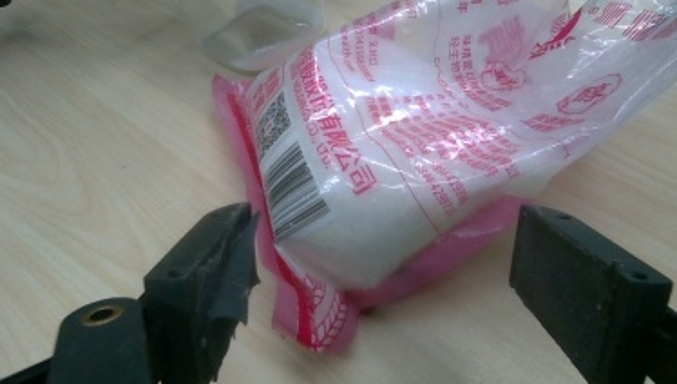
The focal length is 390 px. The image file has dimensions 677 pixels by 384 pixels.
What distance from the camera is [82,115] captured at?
0.227 meters

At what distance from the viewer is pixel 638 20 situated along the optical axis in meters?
0.143

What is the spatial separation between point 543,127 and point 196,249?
11.4 centimetres

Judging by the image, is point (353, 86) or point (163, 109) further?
point (163, 109)

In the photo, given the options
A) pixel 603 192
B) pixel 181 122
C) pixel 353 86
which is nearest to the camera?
pixel 353 86

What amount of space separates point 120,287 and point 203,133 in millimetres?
88

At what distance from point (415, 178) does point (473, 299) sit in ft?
0.197

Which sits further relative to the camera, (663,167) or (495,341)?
(663,167)

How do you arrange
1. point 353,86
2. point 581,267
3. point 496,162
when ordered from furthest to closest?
point 353,86, point 496,162, point 581,267

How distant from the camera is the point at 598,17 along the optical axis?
0.498 ft

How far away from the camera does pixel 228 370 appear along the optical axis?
138 mm

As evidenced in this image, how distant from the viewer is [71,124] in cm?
22.3

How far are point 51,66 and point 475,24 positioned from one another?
0.859 feet

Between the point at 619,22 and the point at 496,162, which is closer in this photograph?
the point at 496,162

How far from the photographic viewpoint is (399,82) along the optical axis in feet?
0.489

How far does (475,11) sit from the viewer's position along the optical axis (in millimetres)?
155

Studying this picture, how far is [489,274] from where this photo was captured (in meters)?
0.152

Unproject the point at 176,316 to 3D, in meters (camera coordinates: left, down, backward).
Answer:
(0.027, 0.021, -0.065)

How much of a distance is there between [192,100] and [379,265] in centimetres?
16.0

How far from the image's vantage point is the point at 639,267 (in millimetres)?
66

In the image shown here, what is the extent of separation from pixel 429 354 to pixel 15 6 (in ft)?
1.271

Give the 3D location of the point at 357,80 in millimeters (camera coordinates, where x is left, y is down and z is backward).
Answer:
(-7, -40, -143)

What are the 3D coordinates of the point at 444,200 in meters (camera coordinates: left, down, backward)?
(-0.032, 0.002, -0.117)
